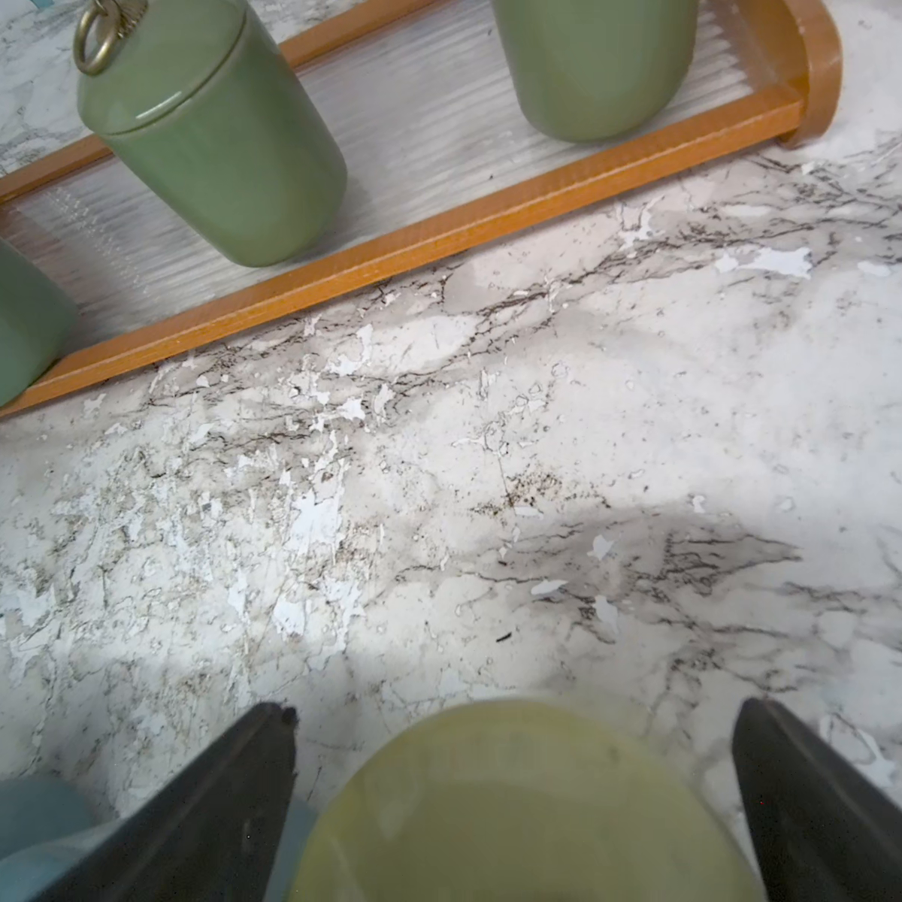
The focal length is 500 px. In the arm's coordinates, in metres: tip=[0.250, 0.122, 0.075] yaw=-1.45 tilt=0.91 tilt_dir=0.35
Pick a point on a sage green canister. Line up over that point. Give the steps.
Sage green canister: at (194, 101)
Going straight down, the gripper lands at: (566, 716)
Offset right in the image ≈ -0.104 m
Offset up in the image ≈ 0.177 m
Image right, in the arm's axes = (cos(yaw), sin(yaw)) = (cos(-1.45), sin(-1.45)) = (0.121, -0.993)
Image up, in the arm's axes = (-sin(yaw), cos(yaw)) = (0.993, 0.121)
Move = offset right × image right + offset up × image up = -0.104 × (0.121, -0.993) + 0.177 × (0.993, 0.121) = (0.163, 0.125) m
Goal = tip + move = (0.250, 0.122) + (0.163, 0.125) = (0.413, 0.247) m
Length of the move = √(0.163² + 0.125²) = 0.205 m
Already lined up (within 0.02 m)? 0.205 ≥ 0.02, so no
